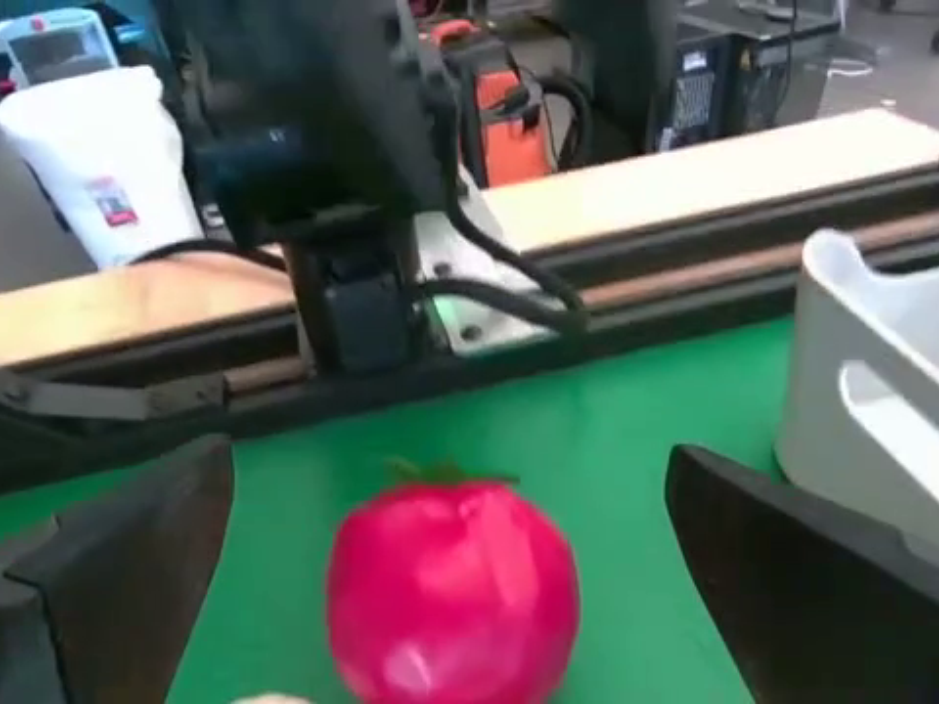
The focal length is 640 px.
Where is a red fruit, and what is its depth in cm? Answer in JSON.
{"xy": [454, 589], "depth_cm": 14.3}
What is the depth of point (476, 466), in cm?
24.6
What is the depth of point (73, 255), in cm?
236.6
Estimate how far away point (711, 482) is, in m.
0.093
